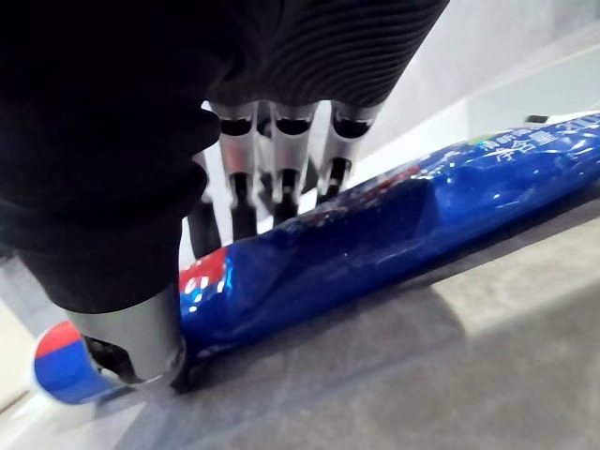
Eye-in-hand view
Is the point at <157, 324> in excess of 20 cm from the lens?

no

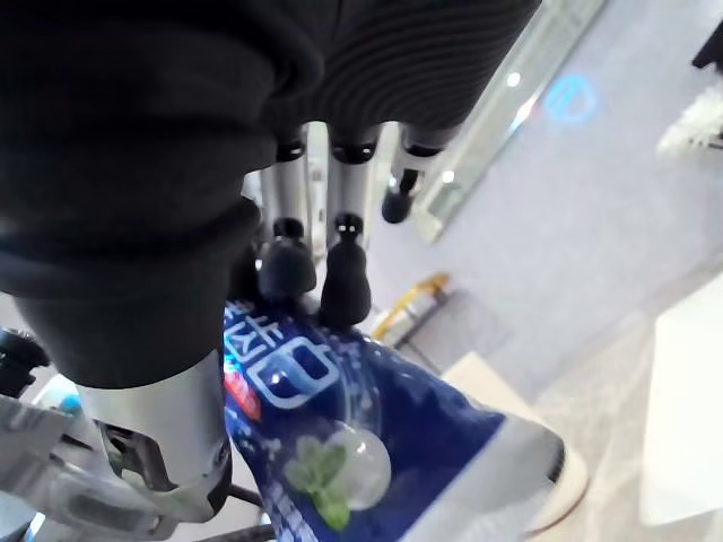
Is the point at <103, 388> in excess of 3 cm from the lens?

yes

